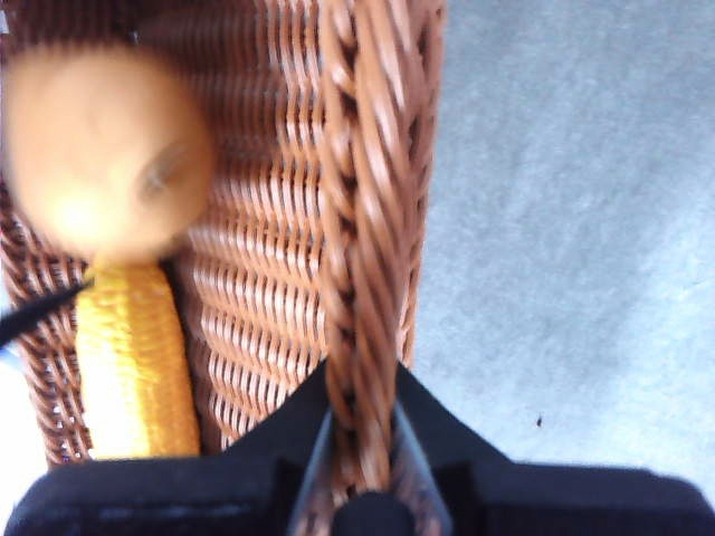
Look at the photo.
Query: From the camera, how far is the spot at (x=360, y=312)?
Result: Around 9.4 cm
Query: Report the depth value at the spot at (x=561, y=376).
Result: Around 24.3 cm
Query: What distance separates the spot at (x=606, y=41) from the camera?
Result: Around 20.1 cm
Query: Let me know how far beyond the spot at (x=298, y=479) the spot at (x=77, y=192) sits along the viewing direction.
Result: Around 9.3 cm
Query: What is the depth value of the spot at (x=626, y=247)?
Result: Around 21.8 cm
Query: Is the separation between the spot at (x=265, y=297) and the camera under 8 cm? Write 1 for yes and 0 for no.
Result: 0
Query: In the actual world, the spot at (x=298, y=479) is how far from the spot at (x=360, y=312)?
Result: Around 3.9 cm
